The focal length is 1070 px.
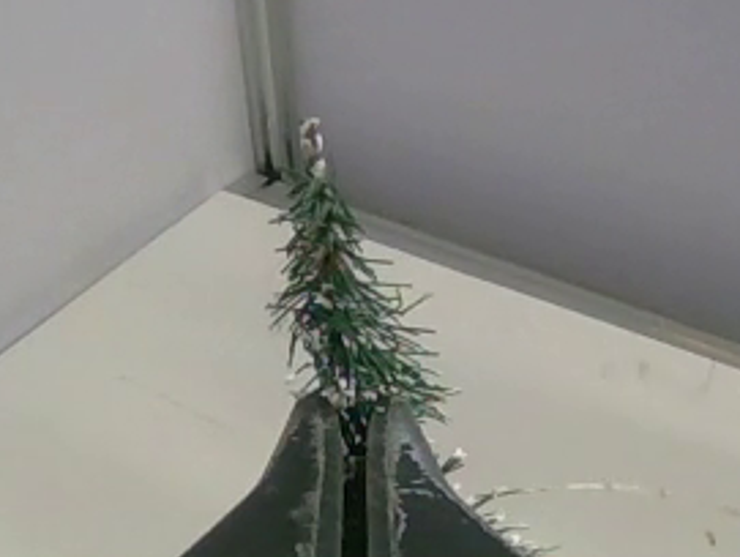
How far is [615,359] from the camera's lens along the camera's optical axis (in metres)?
0.732

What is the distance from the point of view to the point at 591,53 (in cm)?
75.6

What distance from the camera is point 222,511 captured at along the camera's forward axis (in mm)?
637

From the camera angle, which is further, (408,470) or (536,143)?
(536,143)

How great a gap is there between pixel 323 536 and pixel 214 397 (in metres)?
0.630

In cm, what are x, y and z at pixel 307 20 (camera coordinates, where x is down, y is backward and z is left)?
(-21.4, -89.0, 5.2)

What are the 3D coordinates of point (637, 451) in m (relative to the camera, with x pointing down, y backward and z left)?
(0.108, -0.663, -0.167)

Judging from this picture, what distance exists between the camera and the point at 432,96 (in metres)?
0.855

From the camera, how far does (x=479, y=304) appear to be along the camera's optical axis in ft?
2.573

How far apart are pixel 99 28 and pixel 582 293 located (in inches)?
16.18

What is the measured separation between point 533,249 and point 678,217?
0.134 m

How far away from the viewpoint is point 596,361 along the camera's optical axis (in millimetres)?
730

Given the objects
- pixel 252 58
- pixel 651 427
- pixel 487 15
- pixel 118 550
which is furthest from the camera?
pixel 252 58

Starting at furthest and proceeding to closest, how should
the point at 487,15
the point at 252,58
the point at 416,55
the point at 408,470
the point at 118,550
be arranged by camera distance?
the point at 252,58, the point at 416,55, the point at 487,15, the point at 118,550, the point at 408,470

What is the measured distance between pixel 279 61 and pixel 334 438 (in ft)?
2.698

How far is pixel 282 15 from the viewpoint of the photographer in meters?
0.898

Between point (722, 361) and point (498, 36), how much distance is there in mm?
285

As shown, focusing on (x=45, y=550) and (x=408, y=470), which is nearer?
(x=408, y=470)

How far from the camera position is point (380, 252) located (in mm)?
840

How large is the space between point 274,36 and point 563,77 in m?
0.263

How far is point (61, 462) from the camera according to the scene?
67.3 centimetres

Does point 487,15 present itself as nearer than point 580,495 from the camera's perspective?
No

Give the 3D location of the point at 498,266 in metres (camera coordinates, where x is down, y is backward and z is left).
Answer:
(-0.010, -0.851, -0.103)
